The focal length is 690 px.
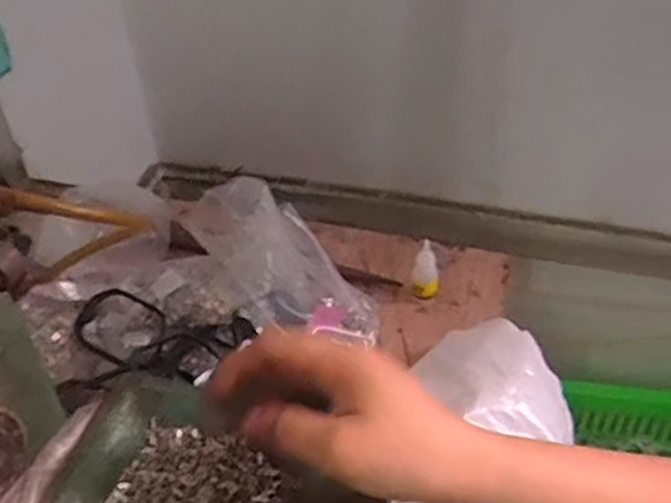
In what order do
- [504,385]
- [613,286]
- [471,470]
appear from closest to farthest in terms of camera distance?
[471,470] < [504,385] < [613,286]

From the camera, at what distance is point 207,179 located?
5.191 ft

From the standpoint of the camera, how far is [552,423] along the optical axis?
57.2 centimetres

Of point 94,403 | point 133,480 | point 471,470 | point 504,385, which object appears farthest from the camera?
point 504,385

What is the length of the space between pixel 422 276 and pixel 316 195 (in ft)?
3.71

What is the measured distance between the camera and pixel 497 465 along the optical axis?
0.35 m

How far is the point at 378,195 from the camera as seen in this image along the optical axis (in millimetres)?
1770

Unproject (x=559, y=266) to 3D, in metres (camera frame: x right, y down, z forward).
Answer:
(0.542, 0.037, 1.673)

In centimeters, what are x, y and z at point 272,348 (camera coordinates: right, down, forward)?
(-3.4, 5.2, 36.8)

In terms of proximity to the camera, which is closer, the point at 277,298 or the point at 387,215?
the point at 277,298

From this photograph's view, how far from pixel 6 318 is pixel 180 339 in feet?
0.79

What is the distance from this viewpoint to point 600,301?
161.6cm

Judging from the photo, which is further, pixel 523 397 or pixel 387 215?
pixel 387 215

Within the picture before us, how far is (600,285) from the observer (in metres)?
1.62

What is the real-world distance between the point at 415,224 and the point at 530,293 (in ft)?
1.17

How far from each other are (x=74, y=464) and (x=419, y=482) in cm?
23.5

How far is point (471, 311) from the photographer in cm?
75.3

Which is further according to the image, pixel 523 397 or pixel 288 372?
pixel 523 397

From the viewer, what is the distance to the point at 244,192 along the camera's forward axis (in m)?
0.66

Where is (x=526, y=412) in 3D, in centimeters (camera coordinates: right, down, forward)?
(15.6, 13.1, 56.4)

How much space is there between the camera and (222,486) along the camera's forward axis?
43.3 centimetres

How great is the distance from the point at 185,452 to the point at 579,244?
152.8 centimetres

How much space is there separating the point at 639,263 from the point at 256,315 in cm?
131.9
